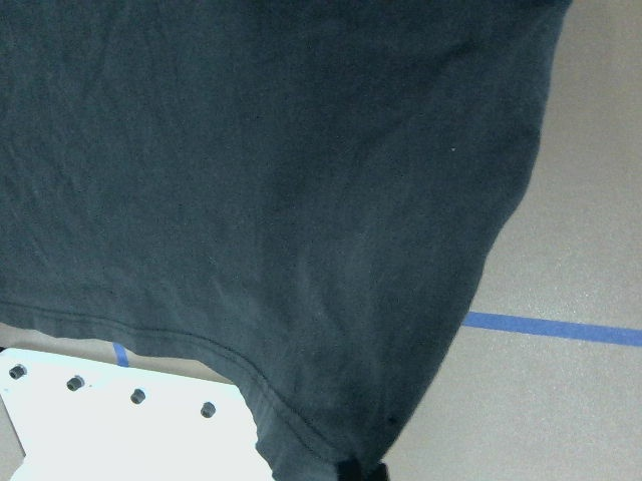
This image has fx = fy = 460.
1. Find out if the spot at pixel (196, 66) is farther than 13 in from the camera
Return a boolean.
False
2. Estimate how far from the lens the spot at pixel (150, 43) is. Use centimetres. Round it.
25 cm
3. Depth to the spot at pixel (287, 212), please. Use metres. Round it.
0.27 m
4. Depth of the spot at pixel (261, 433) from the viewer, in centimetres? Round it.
25 cm
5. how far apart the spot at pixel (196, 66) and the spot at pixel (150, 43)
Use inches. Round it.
1 in
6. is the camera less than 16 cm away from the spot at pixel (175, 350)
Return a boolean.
False
